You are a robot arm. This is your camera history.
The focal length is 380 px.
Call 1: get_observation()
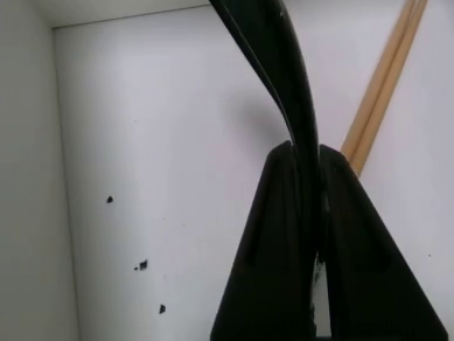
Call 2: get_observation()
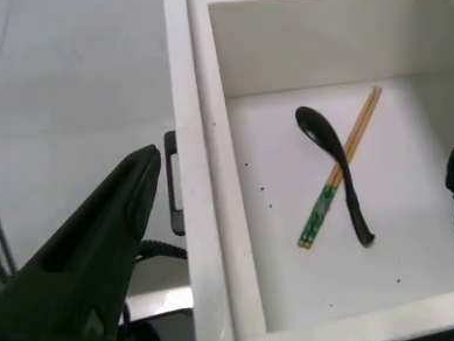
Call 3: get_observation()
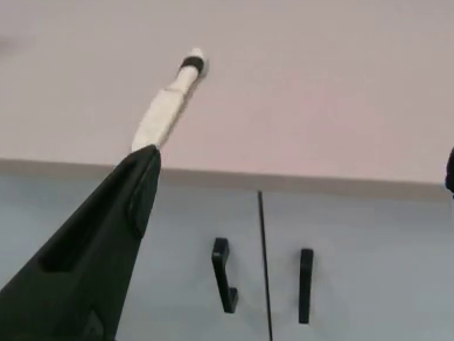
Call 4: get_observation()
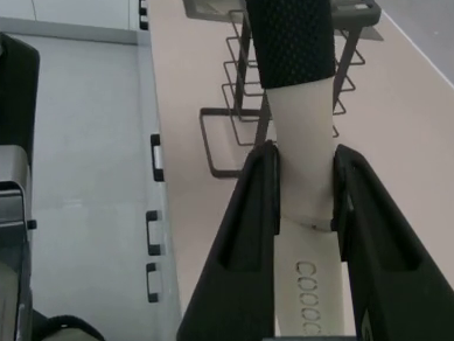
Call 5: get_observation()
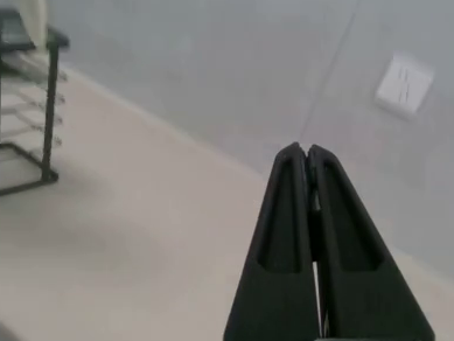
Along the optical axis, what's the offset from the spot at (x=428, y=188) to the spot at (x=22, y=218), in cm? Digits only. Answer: -14.3
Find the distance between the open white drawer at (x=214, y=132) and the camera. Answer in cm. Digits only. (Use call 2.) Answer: 29.4
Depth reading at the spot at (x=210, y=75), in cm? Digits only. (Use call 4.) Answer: 53.5
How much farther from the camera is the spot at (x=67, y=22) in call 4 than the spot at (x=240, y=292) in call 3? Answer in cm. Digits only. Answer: 156.6
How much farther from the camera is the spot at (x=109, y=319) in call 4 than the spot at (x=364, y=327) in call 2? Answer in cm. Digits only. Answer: 89.6
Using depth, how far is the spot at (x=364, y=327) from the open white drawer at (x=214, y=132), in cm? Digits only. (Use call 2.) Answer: 17.0
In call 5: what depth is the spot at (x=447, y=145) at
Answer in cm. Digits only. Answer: 63.3
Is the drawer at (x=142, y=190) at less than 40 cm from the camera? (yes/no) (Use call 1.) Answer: Yes.
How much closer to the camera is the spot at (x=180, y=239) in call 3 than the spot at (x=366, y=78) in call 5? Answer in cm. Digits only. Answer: 34.9
